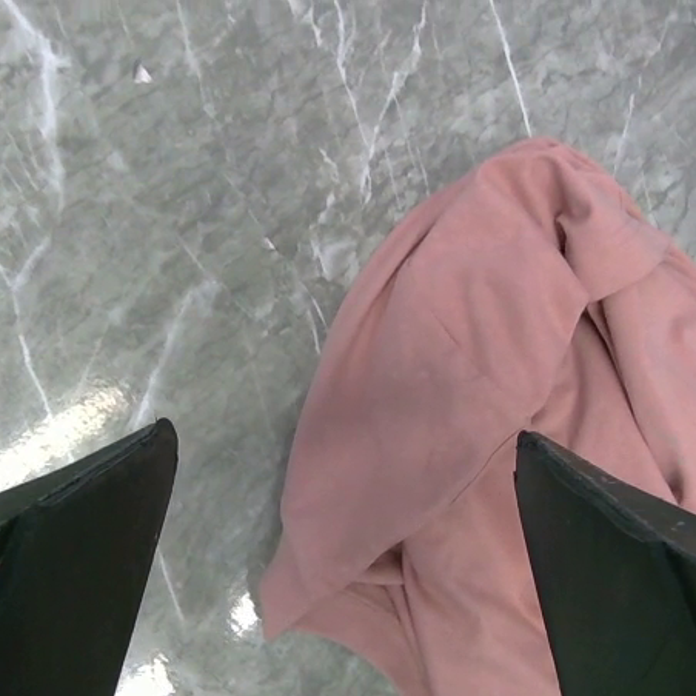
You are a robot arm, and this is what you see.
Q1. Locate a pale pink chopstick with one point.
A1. Not visible.

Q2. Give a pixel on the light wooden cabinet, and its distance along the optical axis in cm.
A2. Can't see any light wooden cabinet.

